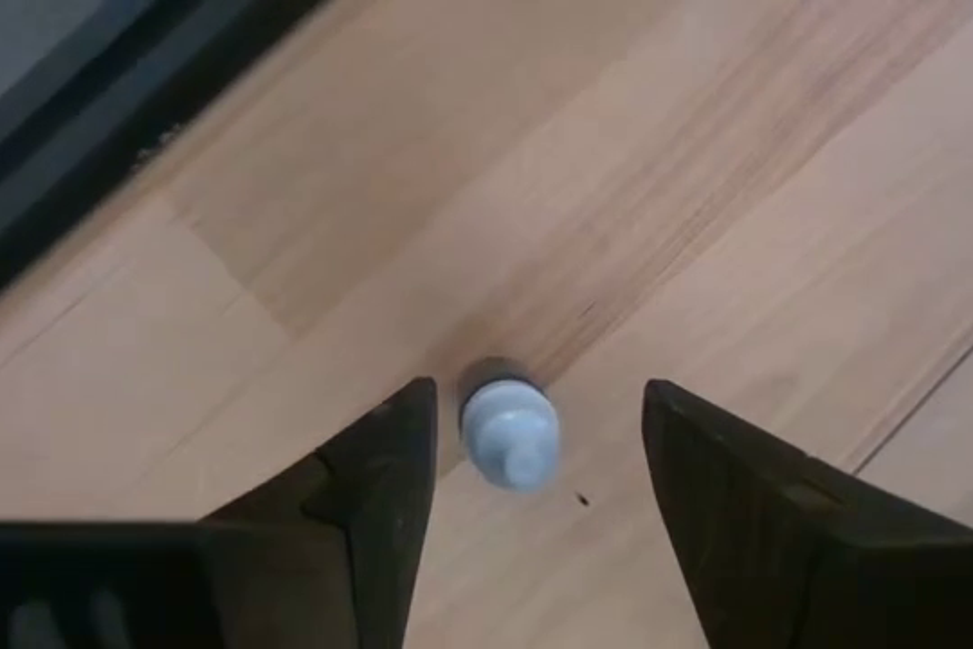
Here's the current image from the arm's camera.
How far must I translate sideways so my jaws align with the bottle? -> 0.6 centimeters to the left
